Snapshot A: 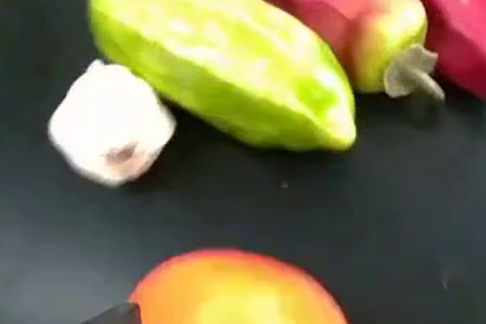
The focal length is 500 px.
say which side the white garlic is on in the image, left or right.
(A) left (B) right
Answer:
(A)
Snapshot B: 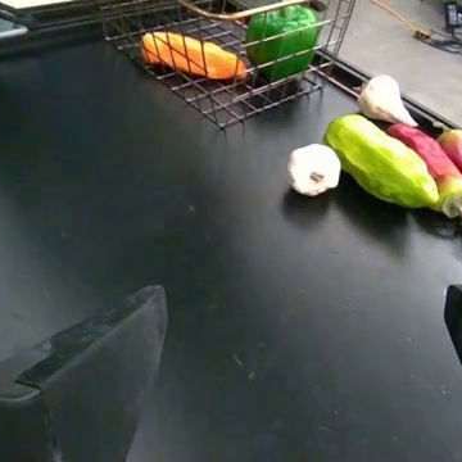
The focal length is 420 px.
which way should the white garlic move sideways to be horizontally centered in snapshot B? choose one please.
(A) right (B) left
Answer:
(B)
